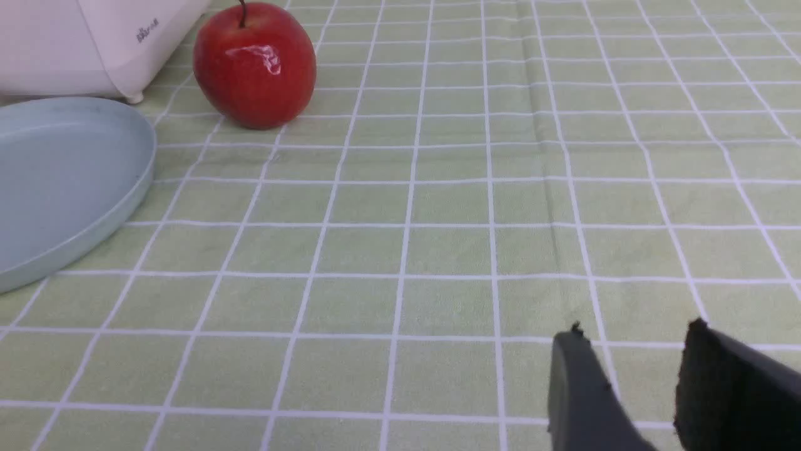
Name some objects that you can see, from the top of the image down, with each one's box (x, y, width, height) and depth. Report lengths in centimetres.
red apple: [193, 0, 124, 130], 35.6 cm
white plastic appliance: [0, 0, 211, 103], 38.1 cm
gray plate: [0, 97, 156, 196], 37.0 cm

